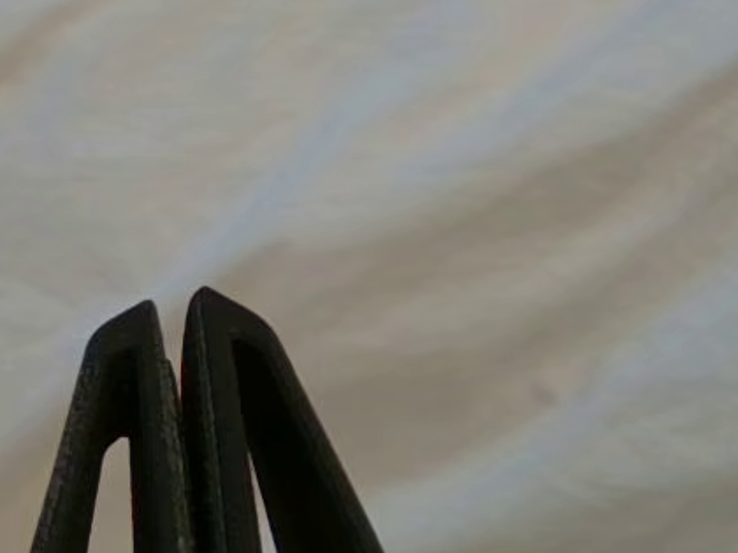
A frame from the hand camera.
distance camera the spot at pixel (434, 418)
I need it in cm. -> 43.6 cm
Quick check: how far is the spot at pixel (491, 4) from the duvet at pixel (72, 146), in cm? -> 17.0 cm
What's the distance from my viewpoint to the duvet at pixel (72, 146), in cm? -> 44.0 cm
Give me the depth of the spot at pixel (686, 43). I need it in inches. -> 18.3 in
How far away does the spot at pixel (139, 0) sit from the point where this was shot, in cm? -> 46.1 cm
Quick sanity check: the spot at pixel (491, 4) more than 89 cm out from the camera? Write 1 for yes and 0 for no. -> 0
